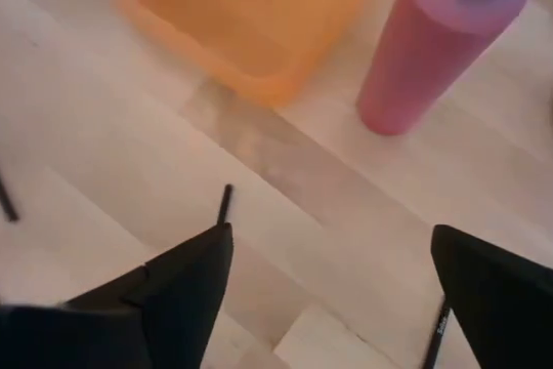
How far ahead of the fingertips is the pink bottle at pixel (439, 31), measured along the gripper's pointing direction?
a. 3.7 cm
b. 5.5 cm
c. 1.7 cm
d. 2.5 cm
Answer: b
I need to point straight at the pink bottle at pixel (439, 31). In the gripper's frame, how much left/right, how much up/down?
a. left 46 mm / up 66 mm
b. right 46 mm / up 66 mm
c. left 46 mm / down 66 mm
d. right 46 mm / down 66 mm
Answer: b
